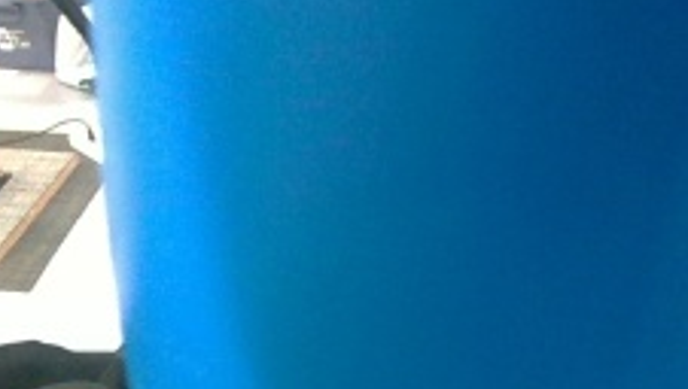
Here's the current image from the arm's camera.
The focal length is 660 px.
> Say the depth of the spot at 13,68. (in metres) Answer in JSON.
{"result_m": 2.10}
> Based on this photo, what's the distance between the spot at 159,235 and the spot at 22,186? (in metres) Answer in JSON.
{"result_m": 1.70}
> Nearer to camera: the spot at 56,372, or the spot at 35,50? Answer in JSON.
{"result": "spot at 56,372"}
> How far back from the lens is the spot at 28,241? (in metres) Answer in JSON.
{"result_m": 1.46}
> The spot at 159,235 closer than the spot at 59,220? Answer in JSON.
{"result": true}
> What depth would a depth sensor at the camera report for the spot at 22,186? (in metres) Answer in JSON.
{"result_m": 1.59}
